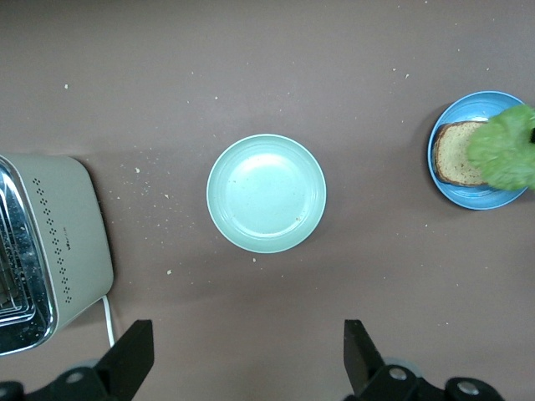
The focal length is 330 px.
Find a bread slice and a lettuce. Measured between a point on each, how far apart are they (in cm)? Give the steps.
Bread slice: pixel (454, 169), depth ≈ 54.3 cm
Lettuce: pixel (500, 149), depth ≈ 51.7 cm
Difference across the image ≈ 6.6 cm
Depth difference = 54.3 - 51.7 = 2.6 cm
Distance = sqrt(difference across the image^2 + depth difference^2) = sqrt(6.6^2 + 2.6^2) = 7.1 cm
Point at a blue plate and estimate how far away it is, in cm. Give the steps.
Pixel: (266, 190)
Opposite edges: (206, 193), (325, 193)
Apparent size = 325 - 206 = 119 px
Physical size ≈ 19.8 cm
Depth = focal length * physical size / apparent size = 330 * 19.8 / 119 = 54.9 cm
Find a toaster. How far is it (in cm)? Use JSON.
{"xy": [56, 271], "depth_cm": 40.5}
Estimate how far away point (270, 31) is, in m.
0.53
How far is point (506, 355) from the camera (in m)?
0.61
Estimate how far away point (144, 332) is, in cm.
13.9
